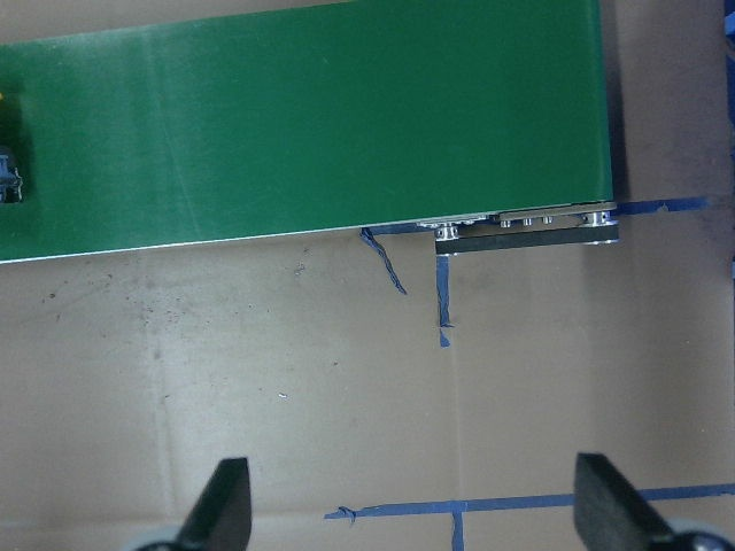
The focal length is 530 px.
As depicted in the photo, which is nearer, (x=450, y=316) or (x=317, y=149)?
(x=317, y=149)

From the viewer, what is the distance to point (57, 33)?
1.431ft

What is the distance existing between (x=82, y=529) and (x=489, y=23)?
1.733 feet

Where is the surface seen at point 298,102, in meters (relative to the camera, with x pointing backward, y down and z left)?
(-0.364, -0.118, 0.049)

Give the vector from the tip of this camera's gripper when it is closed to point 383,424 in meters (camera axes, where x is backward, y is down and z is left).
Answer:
(-0.291, 0.068, 0.001)

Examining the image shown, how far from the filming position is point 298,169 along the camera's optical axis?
36.7 centimetres

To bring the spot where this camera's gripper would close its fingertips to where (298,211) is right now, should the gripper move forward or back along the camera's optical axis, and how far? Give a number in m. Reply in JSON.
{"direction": "forward", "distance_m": 0.208}

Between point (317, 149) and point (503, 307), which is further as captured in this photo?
point (503, 307)

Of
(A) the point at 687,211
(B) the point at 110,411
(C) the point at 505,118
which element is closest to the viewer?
(C) the point at 505,118

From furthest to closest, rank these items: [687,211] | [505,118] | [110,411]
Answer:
[110,411]
[687,211]
[505,118]

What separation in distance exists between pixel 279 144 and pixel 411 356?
0.201 meters

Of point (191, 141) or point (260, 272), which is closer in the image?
point (191, 141)

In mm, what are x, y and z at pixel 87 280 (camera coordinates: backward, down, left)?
(-451, 4, 238)

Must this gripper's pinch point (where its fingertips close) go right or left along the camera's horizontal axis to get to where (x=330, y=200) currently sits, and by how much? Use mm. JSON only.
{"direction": "left", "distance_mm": 39}

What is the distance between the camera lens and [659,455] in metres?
0.443

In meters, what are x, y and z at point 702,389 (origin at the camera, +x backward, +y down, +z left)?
(-0.437, 0.094, -0.273)

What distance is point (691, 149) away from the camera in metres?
0.422

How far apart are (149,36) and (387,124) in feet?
0.569

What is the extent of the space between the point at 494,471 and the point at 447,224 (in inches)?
8.64

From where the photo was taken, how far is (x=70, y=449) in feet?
1.523

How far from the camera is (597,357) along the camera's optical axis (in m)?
0.439

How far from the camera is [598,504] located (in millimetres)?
129

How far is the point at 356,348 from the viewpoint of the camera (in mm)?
447

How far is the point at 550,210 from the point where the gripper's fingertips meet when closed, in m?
0.247

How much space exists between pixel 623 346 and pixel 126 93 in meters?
0.423

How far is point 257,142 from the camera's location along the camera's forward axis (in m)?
0.367

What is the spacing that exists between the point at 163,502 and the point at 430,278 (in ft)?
0.991
